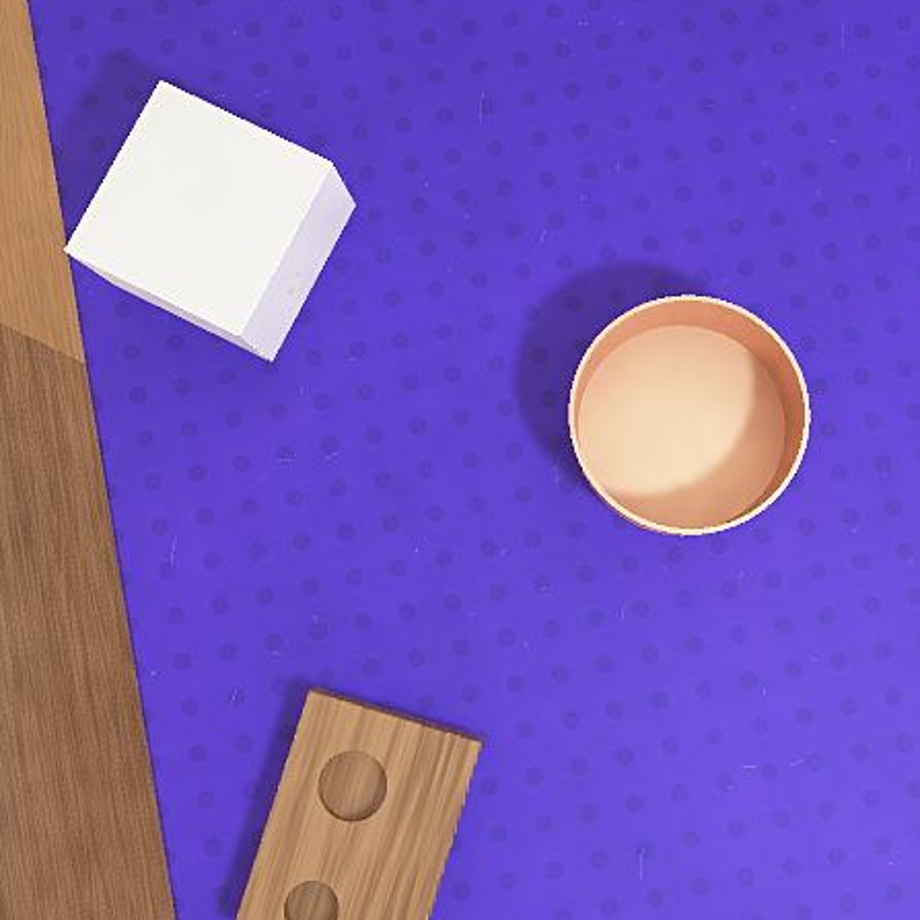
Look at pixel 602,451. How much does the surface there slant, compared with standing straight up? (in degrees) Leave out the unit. 90
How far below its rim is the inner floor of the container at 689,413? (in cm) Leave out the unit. 3.8
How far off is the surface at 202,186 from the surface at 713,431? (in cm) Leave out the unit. 21.0
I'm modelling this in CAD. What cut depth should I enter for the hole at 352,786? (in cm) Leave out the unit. 0.6
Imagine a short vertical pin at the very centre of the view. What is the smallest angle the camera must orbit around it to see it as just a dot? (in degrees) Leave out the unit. 8
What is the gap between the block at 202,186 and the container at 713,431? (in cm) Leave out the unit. 11.2
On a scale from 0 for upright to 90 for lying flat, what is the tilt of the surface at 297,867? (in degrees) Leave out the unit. 90
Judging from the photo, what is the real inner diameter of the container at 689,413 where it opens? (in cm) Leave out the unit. 8.3
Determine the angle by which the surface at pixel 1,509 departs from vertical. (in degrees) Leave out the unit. 0
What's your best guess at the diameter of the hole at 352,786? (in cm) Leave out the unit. 2.5
